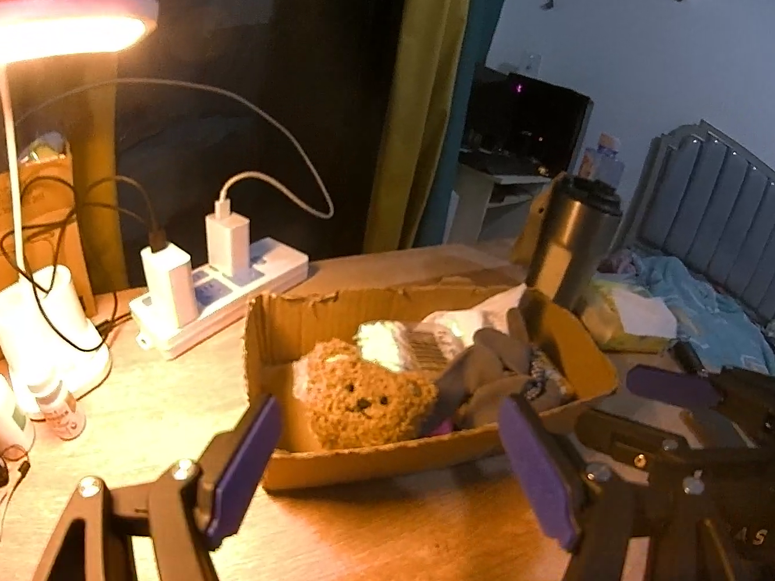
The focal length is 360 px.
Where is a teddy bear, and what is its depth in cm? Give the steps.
Location: (359, 403)
Edges: (304, 381), (419, 430)
Span in pixels = √((419 - 304)² + (430 - 381)²) = 125 px
True span ≈ 6.8 cm
Distance = focal length · true span / span in pixels = 360 · 6.8 / 125 = 19.6 cm
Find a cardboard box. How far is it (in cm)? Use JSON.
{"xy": [284, 327], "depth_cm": 26.7}
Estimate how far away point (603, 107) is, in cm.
143.7
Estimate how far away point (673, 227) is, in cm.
148.8
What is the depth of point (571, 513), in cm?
6.1
